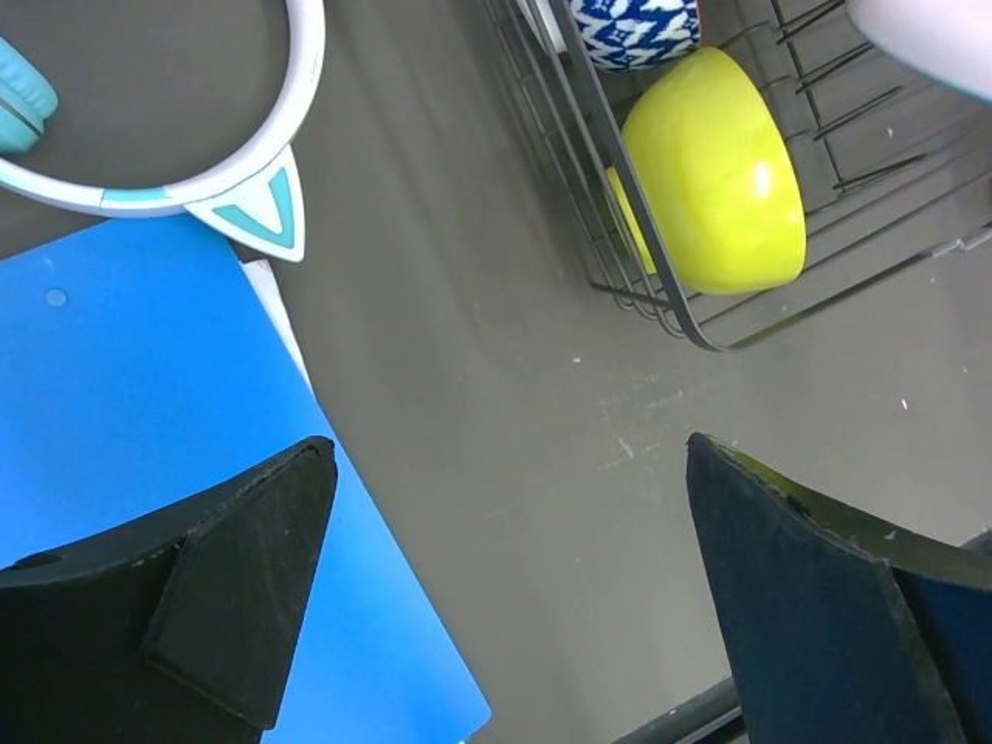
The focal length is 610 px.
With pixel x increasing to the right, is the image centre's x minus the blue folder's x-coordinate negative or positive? positive
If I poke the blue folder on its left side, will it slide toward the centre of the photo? yes
